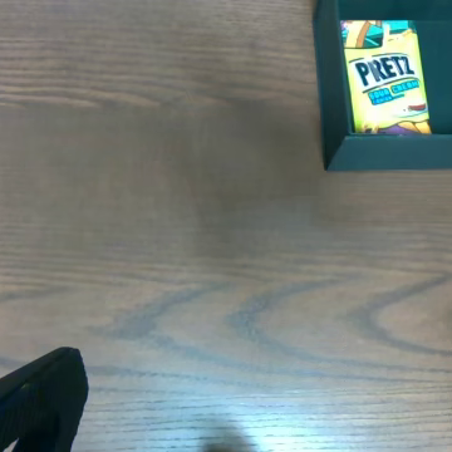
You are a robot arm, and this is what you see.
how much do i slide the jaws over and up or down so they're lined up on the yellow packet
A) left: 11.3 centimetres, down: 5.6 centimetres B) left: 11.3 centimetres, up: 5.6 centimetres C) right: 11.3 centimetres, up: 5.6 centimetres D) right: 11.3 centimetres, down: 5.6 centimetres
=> C
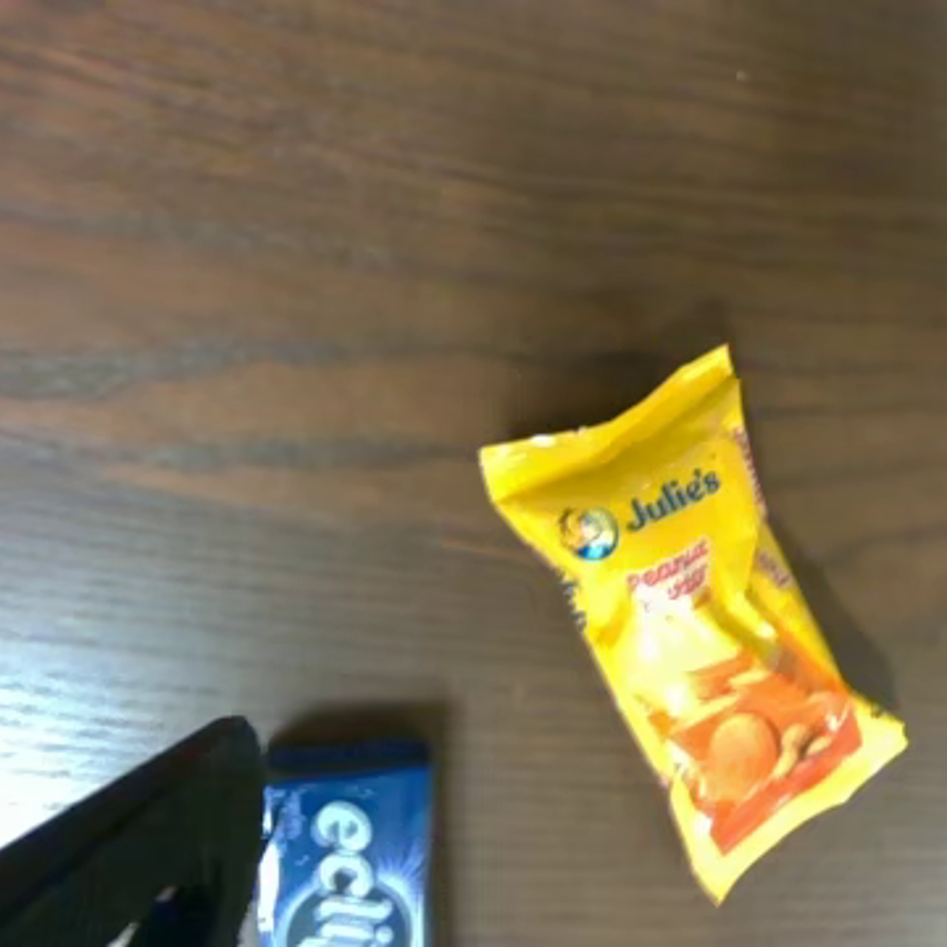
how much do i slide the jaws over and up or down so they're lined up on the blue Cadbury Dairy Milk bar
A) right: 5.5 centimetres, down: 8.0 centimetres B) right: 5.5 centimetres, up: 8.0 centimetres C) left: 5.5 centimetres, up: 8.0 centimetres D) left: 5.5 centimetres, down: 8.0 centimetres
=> D
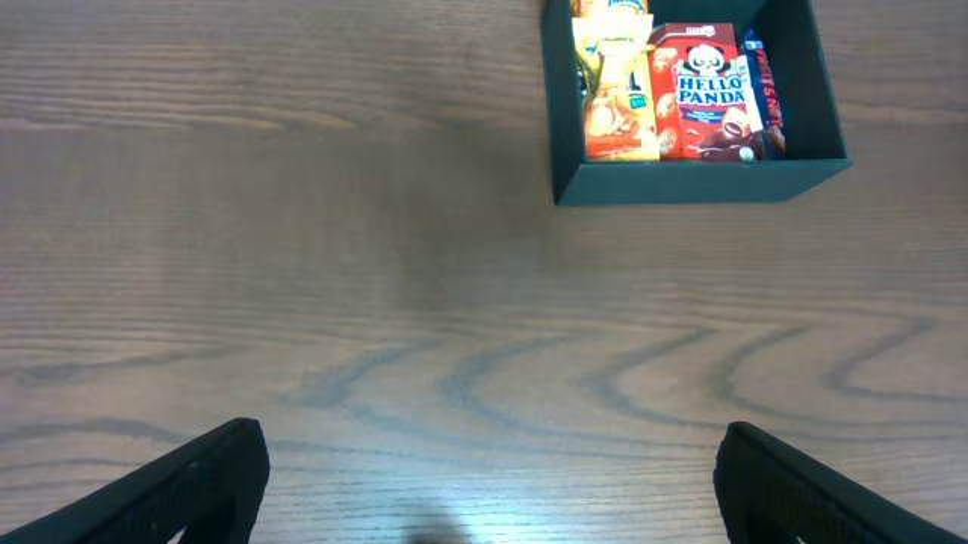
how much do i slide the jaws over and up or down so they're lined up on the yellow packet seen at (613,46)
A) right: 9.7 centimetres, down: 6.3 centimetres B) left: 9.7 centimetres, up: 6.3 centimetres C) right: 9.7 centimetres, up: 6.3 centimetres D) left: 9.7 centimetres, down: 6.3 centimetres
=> C
